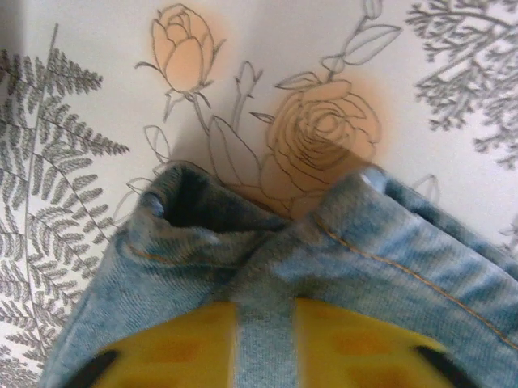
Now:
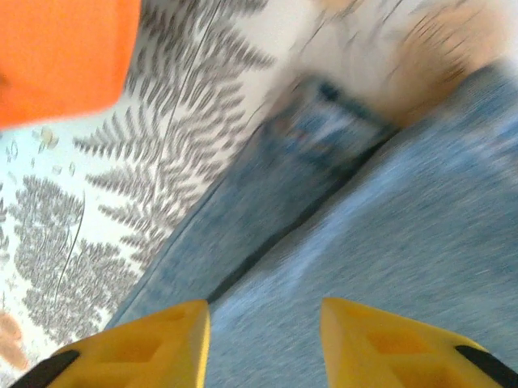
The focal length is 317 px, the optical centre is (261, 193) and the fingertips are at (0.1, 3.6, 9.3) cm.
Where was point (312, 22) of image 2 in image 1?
[159, 103]
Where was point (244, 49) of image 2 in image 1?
[88, 136]
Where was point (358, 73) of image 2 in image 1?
[226, 159]
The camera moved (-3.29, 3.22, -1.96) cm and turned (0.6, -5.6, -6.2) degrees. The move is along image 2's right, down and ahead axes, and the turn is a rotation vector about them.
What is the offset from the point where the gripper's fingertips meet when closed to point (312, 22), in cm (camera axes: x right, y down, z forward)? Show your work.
Same point in image 1: (159, 103)
Lens distortion: small
Corrected for the turn = (159, 103) rotated by (-0.6, 5.6, 6.2) degrees = (202, 100)
Parallax in x = 202 - 312 = -110 px
Pixels from centre = 202 - 261 = -59 px
Depth = (focal length * move right - pixels from centre * move ahead) / parallax = (317 * (-3.29) - (-59) * (-1.96)) / (-110) = (-1042.93 - 115.64) / (-110) = -1158.57 / (-110) = 10.5 cm
Right of the camera = (x - centre x) * depth / focal length = (312 - 261) * 10.5 / 317 = 1.7 cm
Down from the camera = (y - centre y) * depth / focal length = (22 - 193) * 10.5 / 317 = -5.7 cm
Offset = (right, down, depth) - fingertips = (1.7, -5.7, 10.5) - (0.1, 3.6, 9.3) = (1.6, -9.3, 1.2) cm
Between the fingers? no
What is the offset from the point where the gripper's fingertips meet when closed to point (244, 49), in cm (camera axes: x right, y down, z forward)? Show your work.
Same point in image 1: (88, 136)
Lens distortion: small
Corrected for the turn = (88, 136) rotated by (-0.6, 5.6, 6.2) degrees = (133, 126)
Parallax in x = 133 - 244 = -111 px
Pixels from centre = 133 - 261 = -128 px
Depth = (focal length * move right - pixels from centre * move ahead) / parallax = (317 * (-3.29) - (-128) * (-1.96)) / (-111) = (-1042.93 - 250.88) / (-111) = -1293.81 / (-111) = 11.7 cm
Right of the camera = (x - centre x) * depth / focal length = (244 - 261) * 11.7 / 317 = -0.6 cm
Down from the camera = (y - centre y) * depth / focal length = (49 - 193) * 11.7 / 317 = -5.3 cm
Offset = (right, down, depth) - fingertips = (-0.6, -5.3, 11.7) - (0.1, 3.6, 9.3) = (-0.7, -8.9, 2.4) cm
Between the fingers? no
